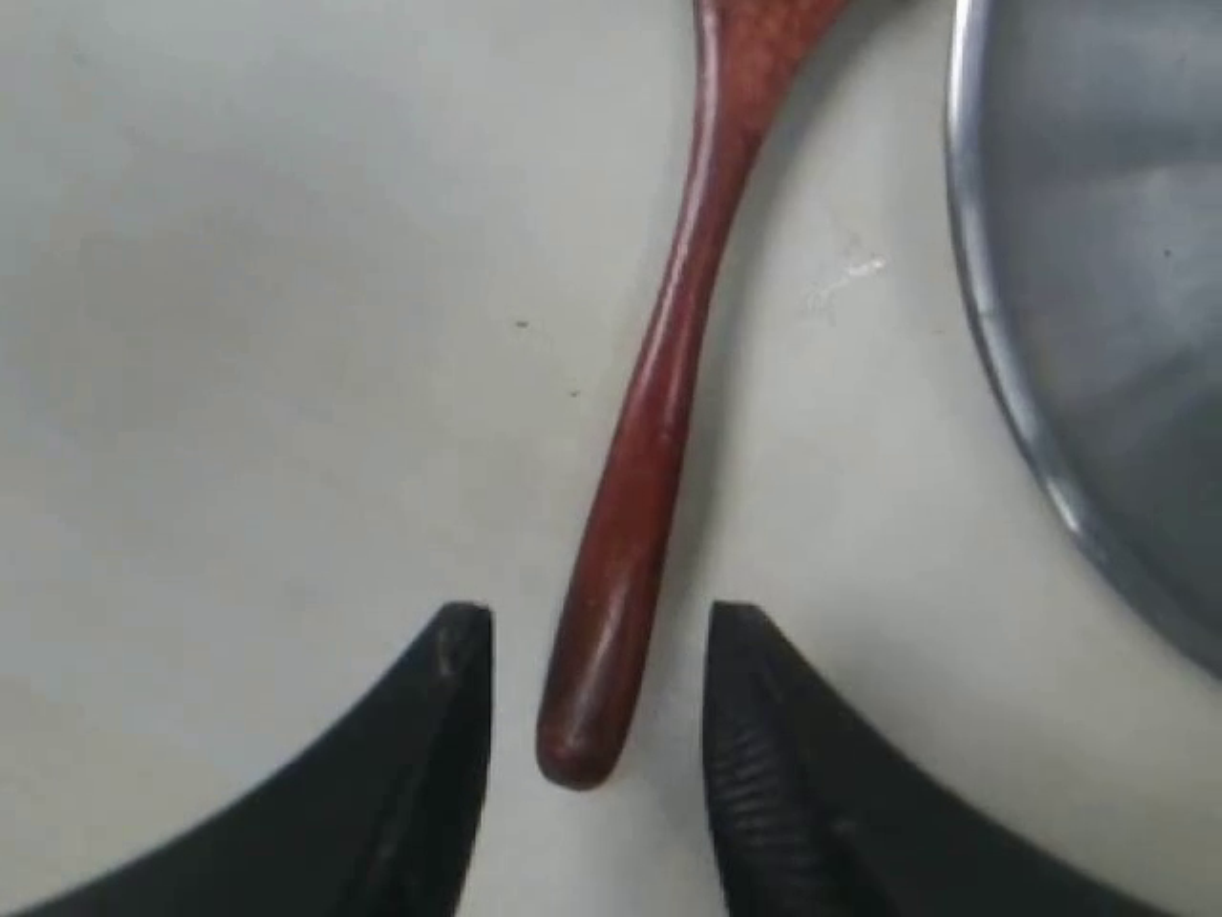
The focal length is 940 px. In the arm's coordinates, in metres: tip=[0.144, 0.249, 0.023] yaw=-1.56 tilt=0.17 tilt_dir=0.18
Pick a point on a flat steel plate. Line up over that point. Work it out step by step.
Flat steel plate: pixel (1117, 251)
Where the gripper would land: (607, 599)
Error right in the picture ≈ 0.075 m
Error up in the picture ≈ 0.053 m
Picture right, in the arm's axes = (cos(yaw), sin(yaw)) = (cos(-1.56), sin(-1.56)) = (0.011, -1.000)
Picture up, in the arm's axes = (-sin(yaw), cos(yaw)) = (1.000, 0.011)
Move = error right * picture right + error up * picture up = 0.075 * (0.011, -1.000) + 0.053 * (1.000, 0.011) = (0.054, -0.074) m
New position = tip + move = (0.144, 0.249) + (0.054, -0.074) = (0.198, 0.175) m
Distance to move = sqrt(0.054^2 + (-0.074)^2) = 0.092 m
Already lined up (within 0.02 m)? 0.092 >= 0.02, so no
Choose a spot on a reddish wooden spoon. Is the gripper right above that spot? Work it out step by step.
Reddish wooden spoon: pixel (653, 430)
Where the gripper would land: (607, 599)
Error right in the picture ≈ 0.006 m
Error up in the picture ≈ 0.026 m
Picture right, in the arm's axes = (cos(yaw), sin(yaw)) = (cos(-1.56), sin(-1.56)) = (0.011, -1.000)
Picture up, in the arm's axes = (-sin(yaw), cos(yaw)) = (1.000, 0.011)
Move = error right * picture right + error up * picture up = 0.006 * (0.011, -1.000) + 0.026 * (1.000, 0.011) = (0.026, -0.006) m
New position = tip + move = (0.144, 0.249) + (0.026, -0.006) = (0.170, 0.243) m
Distance to move = sqrt(0.026^2 + (-0.006)^2) = 0.027 m
Lined up (within 0.02 m)? 0.027 >= 0.02, so no
